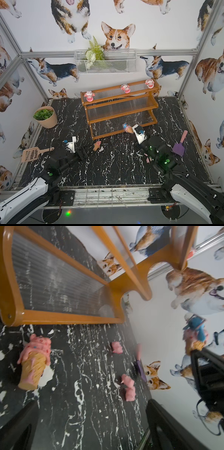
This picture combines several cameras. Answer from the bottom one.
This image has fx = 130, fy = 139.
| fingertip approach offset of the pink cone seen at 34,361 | 0.066 metres |
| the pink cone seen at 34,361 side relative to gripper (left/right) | left |
